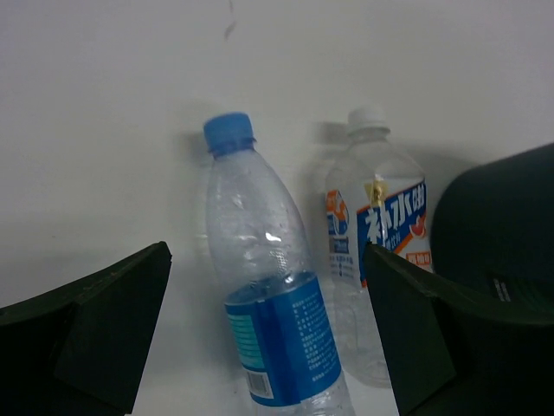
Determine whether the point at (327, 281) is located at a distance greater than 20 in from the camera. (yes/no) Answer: No
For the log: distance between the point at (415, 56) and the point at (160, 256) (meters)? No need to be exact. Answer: 0.31 m
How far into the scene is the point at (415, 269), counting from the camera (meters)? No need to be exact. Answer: 0.11 m
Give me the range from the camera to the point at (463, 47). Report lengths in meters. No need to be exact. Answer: 0.35 m
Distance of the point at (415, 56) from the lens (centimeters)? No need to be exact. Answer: 32 cm
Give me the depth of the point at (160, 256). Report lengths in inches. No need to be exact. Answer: 6 in
